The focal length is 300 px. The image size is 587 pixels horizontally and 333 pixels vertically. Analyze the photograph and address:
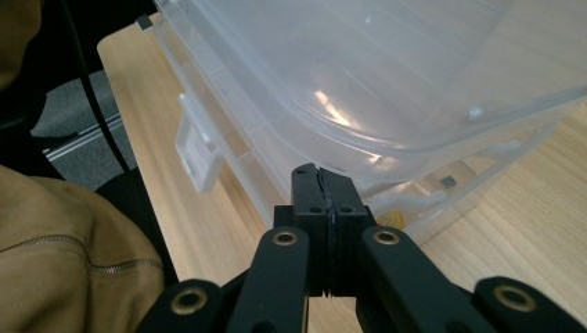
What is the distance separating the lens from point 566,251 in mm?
226

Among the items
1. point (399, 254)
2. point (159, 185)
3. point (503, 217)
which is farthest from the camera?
point (159, 185)

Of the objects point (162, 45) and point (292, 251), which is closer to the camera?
point (292, 251)

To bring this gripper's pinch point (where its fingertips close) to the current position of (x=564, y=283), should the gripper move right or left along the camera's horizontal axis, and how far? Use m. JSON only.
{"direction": "right", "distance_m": 0.186}

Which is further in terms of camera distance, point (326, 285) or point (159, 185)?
point (159, 185)

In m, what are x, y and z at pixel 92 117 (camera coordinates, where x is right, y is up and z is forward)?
(-0.901, 0.221, 1.341)

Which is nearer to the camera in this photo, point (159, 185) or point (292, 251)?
point (292, 251)

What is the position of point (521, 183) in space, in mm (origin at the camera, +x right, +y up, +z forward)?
(198, -15, 258)

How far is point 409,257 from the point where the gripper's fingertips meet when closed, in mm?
53

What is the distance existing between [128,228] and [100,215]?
0.035m

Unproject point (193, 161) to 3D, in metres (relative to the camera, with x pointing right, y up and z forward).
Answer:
(-0.087, 0.004, 0.261)

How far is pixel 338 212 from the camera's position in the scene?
8.1cm

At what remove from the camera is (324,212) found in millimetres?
81

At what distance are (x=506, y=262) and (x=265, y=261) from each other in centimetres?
24.2

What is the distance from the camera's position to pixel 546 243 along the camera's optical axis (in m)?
0.231

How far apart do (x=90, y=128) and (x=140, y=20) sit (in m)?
0.995

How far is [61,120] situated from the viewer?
136.2cm

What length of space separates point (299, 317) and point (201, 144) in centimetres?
21.0

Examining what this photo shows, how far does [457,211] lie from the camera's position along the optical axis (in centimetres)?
25.2

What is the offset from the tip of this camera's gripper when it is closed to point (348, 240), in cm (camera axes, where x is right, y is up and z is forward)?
(0.6, -1.3, -3.2)

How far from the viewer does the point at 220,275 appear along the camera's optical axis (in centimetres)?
26.0

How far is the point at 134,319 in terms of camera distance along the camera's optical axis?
289 millimetres

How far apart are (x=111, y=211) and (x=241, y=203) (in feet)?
0.610

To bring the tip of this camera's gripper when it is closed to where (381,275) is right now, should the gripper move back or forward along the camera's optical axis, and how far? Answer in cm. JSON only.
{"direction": "back", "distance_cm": 5.3}

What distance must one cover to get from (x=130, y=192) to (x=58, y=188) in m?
0.091

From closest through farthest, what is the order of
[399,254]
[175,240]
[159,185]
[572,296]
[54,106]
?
[399,254], [572,296], [175,240], [159,185], [54,106]

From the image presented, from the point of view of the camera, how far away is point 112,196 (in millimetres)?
434
